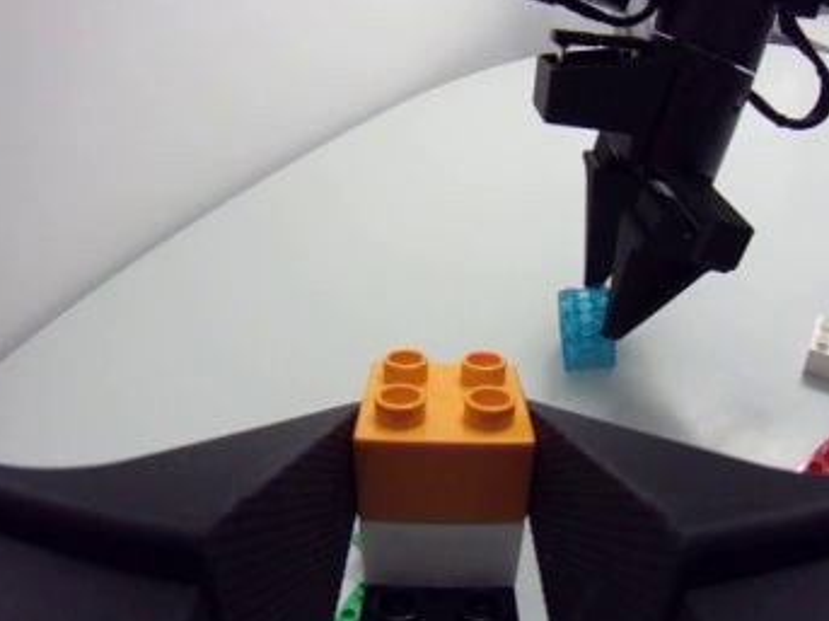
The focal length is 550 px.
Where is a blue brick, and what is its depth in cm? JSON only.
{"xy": [588, 327], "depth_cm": 30.3}
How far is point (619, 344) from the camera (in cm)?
33.0
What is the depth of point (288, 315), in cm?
44.2
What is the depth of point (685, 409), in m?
0.277
